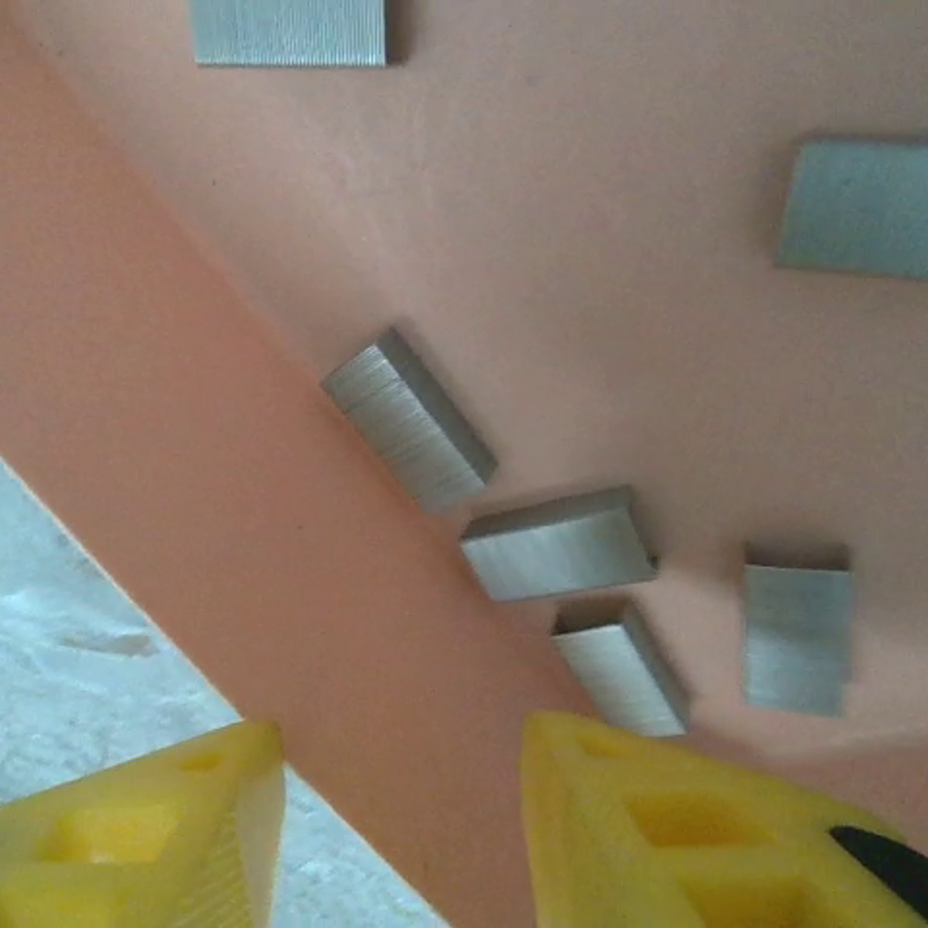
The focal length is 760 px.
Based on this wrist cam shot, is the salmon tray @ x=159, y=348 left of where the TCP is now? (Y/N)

Y

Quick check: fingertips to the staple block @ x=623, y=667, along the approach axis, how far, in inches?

Approx. 1.0 in

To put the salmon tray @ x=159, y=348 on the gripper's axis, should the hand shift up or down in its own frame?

Up

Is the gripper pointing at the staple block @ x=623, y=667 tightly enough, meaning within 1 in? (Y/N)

N

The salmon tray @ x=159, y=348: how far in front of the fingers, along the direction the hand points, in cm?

Approx. 3.4 cm

